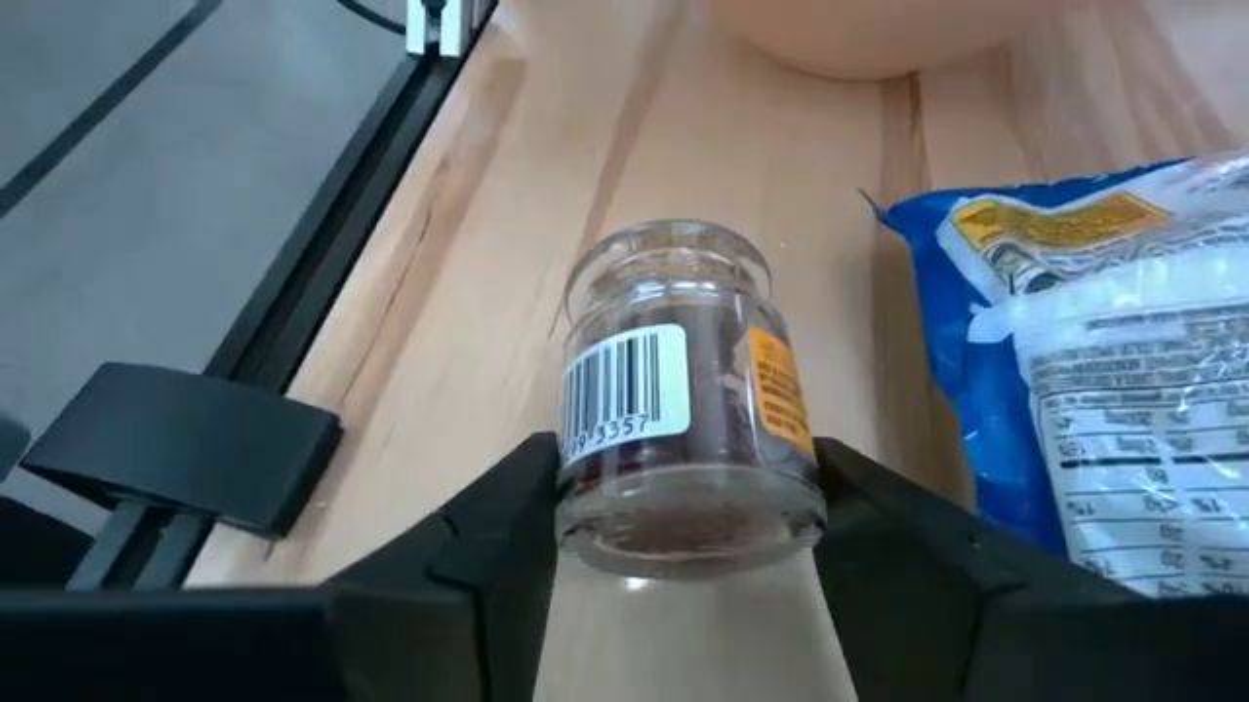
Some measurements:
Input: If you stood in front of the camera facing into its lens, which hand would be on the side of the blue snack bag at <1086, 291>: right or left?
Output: left
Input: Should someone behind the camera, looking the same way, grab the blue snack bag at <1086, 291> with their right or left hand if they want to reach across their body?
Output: left
